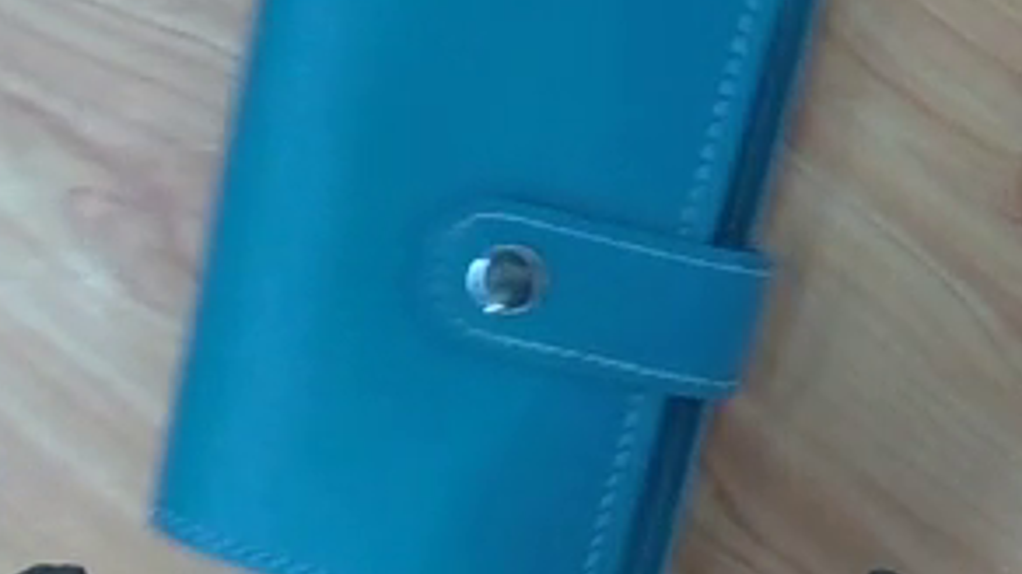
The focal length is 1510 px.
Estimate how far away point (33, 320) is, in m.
0.242
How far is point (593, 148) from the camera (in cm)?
20.5
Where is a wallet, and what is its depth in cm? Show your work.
Position in the image: (484, 274)
Edge pixels: (220, 195), (756, 317)
Span in the image = sqrt((756 - 220)^2 + (317 - 195)^2) = 550 px
Real span ≈ 7.8 cm
Distance = focal length * real span / span in the image = 1510 * 7.8 / 550 = 21.4 cm
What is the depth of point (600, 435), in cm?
20.9
